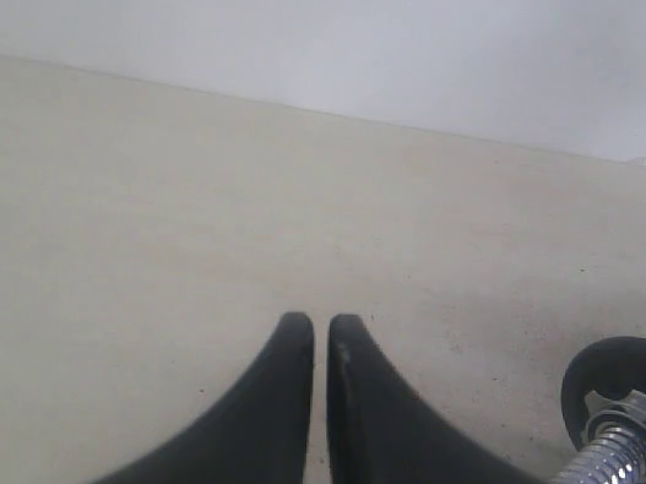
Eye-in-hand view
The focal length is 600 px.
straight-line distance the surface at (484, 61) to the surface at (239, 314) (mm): 396
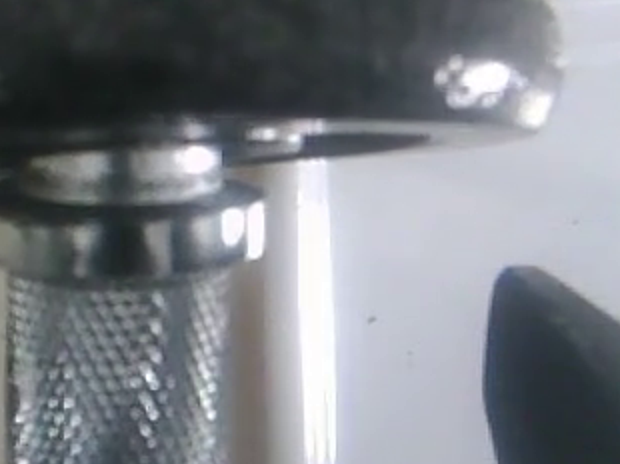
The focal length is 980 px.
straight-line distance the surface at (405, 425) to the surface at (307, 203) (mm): 50
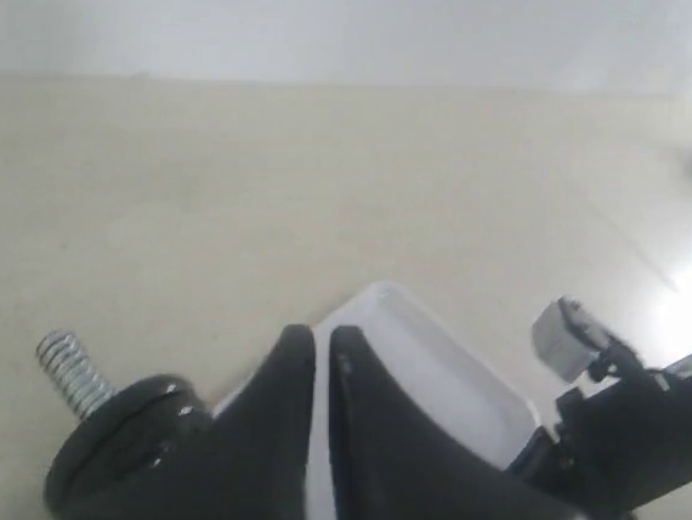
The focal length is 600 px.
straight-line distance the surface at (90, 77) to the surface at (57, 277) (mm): 287
